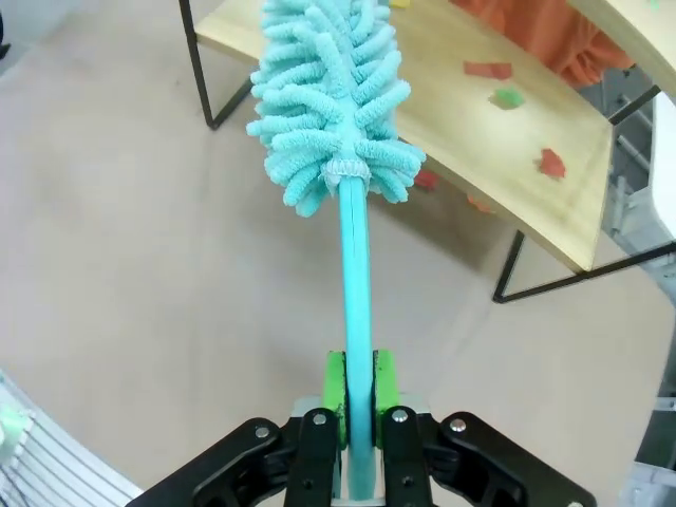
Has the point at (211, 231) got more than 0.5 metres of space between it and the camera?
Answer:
No.
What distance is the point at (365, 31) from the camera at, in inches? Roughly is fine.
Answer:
Its depth is about 5 inches.
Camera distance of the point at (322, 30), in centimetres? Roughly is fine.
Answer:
I'd say 13 centimetres.
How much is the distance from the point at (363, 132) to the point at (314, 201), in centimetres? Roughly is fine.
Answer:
My estimate is 3 centimetres.
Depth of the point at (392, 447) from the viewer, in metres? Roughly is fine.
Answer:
Roughly 0.09 metres from the viewpoint.
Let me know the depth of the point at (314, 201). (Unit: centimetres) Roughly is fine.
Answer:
Maybe 15 centimetres.
